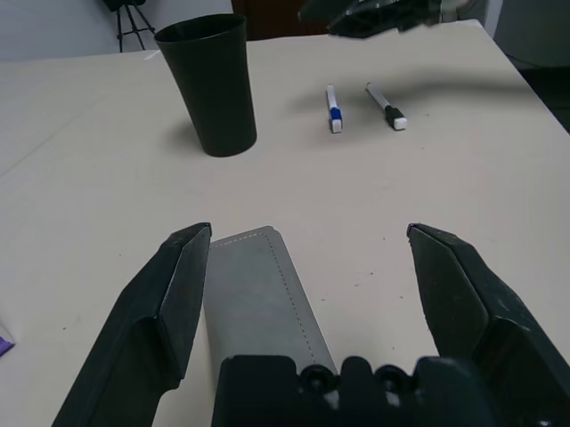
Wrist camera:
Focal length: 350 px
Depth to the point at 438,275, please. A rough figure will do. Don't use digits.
Four inches.
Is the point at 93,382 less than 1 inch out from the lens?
No.
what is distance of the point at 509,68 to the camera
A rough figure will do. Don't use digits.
Sixteen inches.
